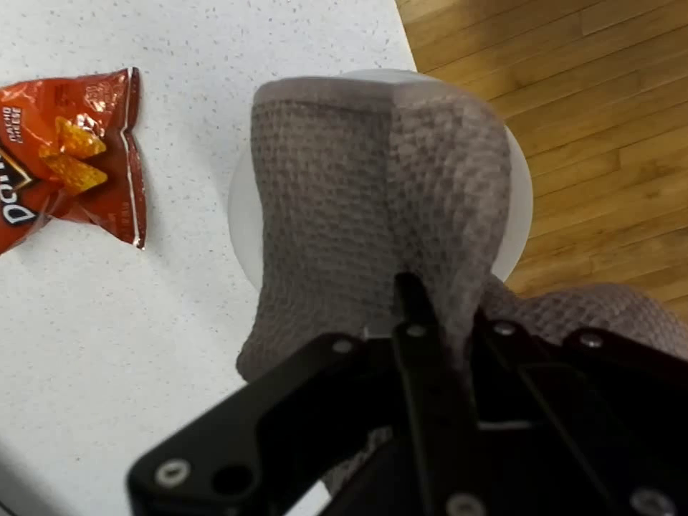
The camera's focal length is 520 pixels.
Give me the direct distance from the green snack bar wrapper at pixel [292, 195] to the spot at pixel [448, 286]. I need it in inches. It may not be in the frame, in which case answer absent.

absent

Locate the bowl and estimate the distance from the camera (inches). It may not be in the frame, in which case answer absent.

[522, 208], 13.3 inches

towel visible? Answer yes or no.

yes

